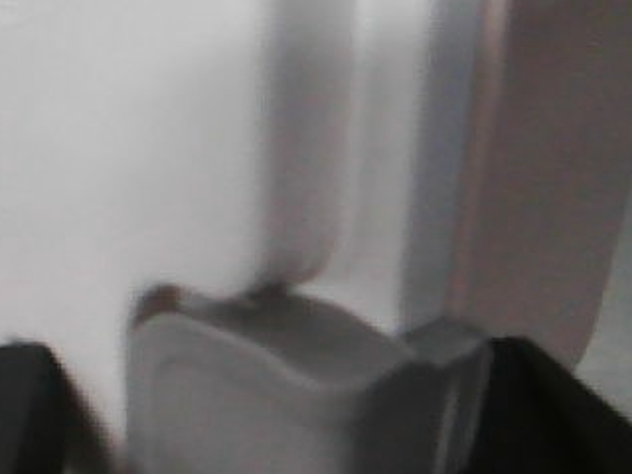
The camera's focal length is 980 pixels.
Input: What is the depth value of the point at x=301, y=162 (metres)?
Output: I'd estimate 0.088 m.
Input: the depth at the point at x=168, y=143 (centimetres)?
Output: The camera is 9.0 cm from the point at x=168, y=143.
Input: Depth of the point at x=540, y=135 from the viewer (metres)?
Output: It's roughly 0.101 m from the lens.
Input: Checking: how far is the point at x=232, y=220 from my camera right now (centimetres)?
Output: Approximately 9.0 cm.
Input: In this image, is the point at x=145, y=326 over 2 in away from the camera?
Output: Yep
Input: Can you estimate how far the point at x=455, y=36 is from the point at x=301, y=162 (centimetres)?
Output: Best guess: 1.7 cm.
